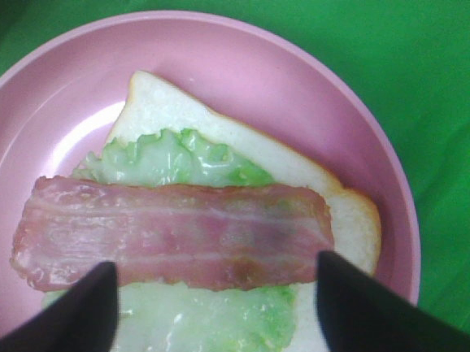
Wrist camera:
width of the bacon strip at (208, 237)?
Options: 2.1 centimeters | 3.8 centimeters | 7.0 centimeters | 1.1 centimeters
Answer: 3.8 centimeters
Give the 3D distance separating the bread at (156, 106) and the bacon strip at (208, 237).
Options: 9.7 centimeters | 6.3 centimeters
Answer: 6.3 centimeters
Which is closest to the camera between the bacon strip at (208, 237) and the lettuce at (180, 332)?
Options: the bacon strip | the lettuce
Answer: the bacon strip
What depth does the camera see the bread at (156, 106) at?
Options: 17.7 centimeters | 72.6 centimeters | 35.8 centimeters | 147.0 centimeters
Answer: 17.7 centimeters
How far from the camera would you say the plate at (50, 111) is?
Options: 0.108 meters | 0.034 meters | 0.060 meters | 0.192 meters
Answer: 0.192 meters
